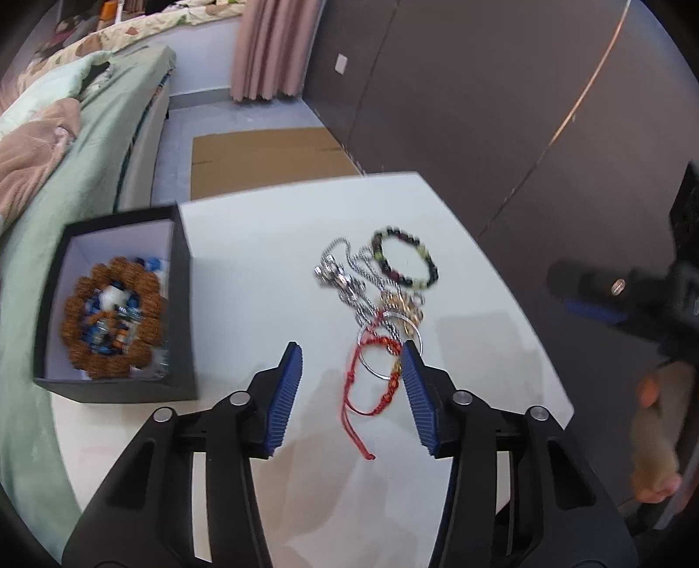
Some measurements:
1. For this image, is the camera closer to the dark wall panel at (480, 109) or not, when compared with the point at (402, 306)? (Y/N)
N
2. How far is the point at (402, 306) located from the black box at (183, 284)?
~17.0cm
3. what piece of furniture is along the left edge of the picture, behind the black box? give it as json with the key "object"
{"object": "bed"}
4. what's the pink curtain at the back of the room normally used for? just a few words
covering a window
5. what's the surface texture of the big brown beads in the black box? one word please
bumpy
